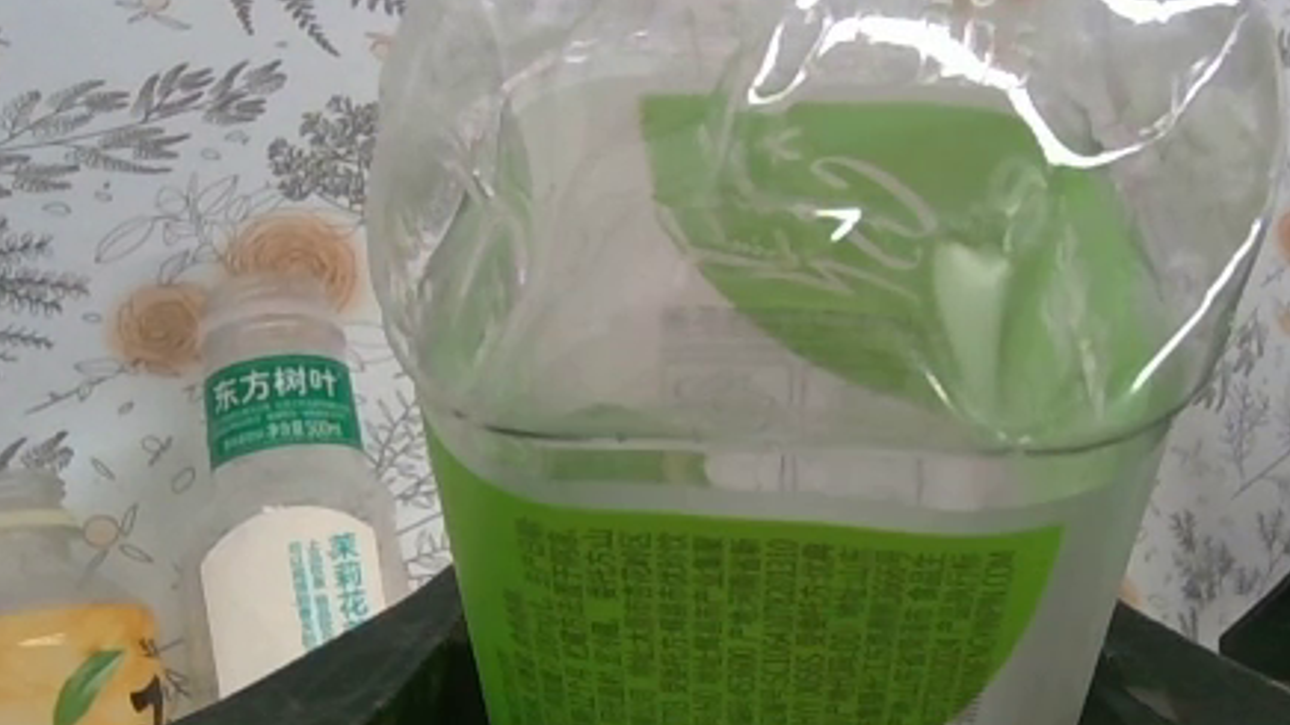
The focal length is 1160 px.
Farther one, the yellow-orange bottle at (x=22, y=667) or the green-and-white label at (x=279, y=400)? The green-and-white label.
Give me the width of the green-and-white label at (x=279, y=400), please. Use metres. 0.026 metres.
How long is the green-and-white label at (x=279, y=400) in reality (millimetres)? 39 millimetres.
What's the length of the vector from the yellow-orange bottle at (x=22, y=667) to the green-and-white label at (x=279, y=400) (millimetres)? 90 millimetres.
